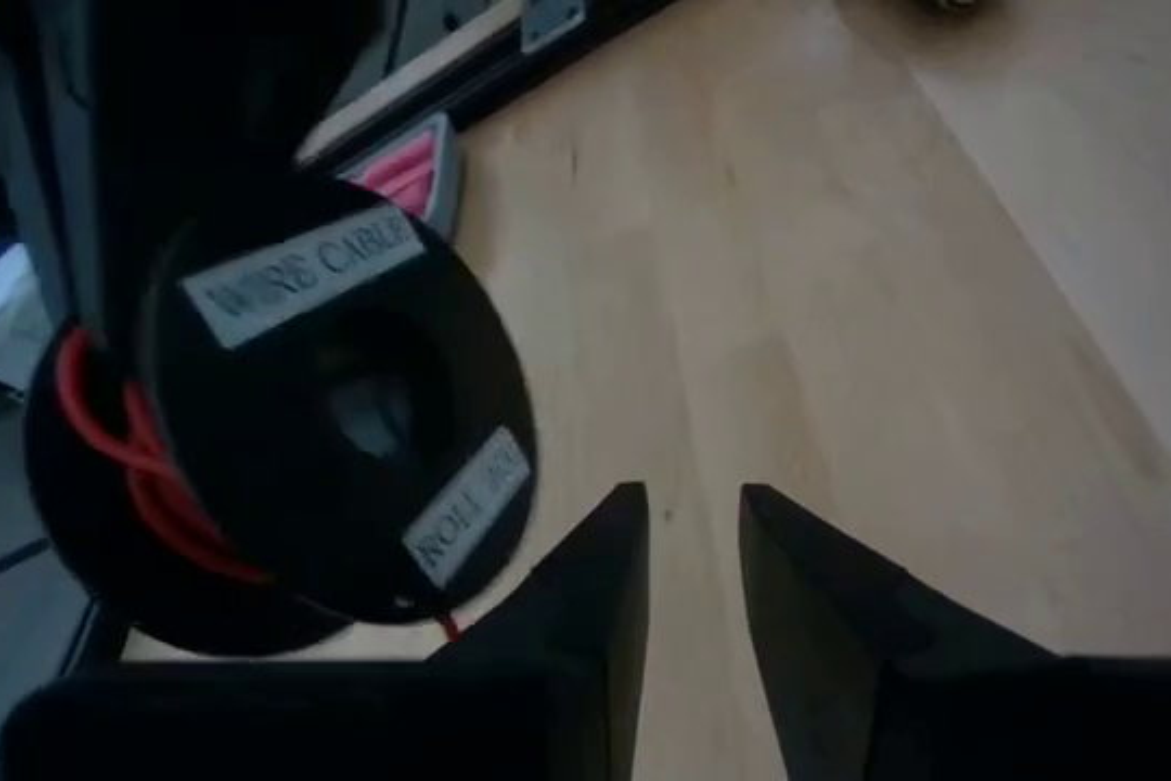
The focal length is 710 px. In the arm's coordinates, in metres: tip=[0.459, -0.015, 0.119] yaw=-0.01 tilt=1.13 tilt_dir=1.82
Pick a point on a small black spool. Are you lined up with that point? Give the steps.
Small black spool: pixel (343, 300)
Where the gripper would land, going straight down: (880, 715)
Error right in the image ≈ -0.034 m
Error up in the image ≈ 0.022 m
Image right, in the arm's axes = (cos(yaw), sin(yaw)) = (cos(-0.01), sin(-0.01)) = (1.000, -0.010)
Image up, in the arm's axes = (-sin(yaw), cos(yaw)) = (0.010, 1.000)
Move = error right · image right + error up · image up = -0.034 · (1.000, -0.010) + 0.022 · (0.010, 1.000) = (-0.034, 0.022) m
New position = tip + move = (0.459, -0.015) + (-0.034, 0.022) = (0.425, 0.007) m
Length of the move = √((-0.034)² + 0.022²) = 0.040 m
Lined up (within 0.02 m)? 0.040 ≥ 0.02, so no
